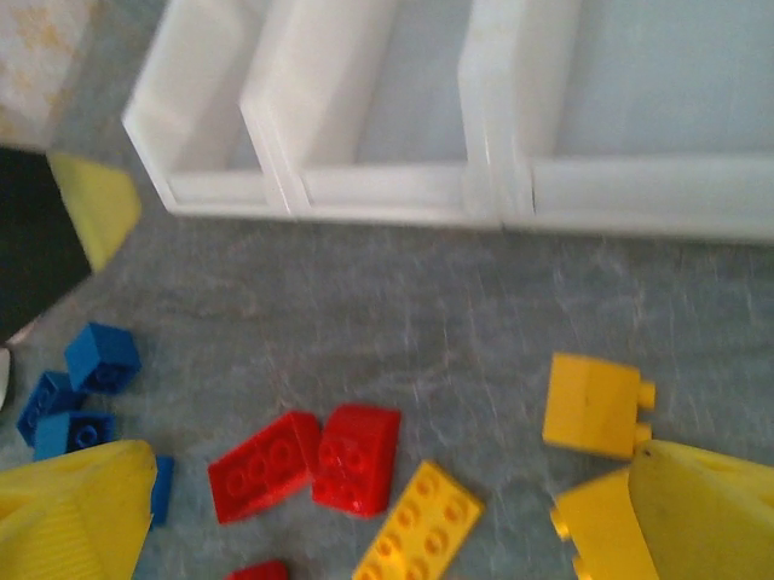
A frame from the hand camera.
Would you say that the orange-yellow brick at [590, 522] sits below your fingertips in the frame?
Yes.
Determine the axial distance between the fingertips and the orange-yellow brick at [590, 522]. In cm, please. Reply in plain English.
The forward distance from the fingertips along the tool axis to the orange-yellow brick at [590, 522] is 3.7 centimeters.
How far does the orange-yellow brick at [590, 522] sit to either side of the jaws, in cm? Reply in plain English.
The off-center distance of the orange-yellow brick at [590, 522] from the gripper centerline is 6.5 centimeters to the right.
